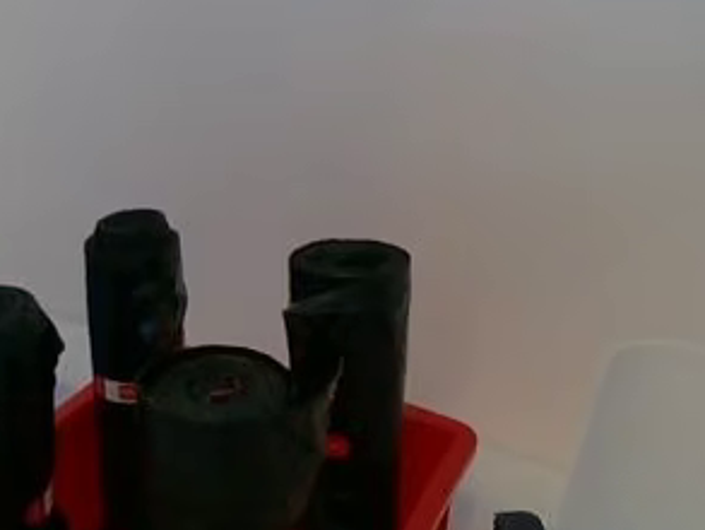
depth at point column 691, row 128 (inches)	18
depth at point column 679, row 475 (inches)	17
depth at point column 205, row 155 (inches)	22
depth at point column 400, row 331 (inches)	15
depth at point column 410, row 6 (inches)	19
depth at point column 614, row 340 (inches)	20
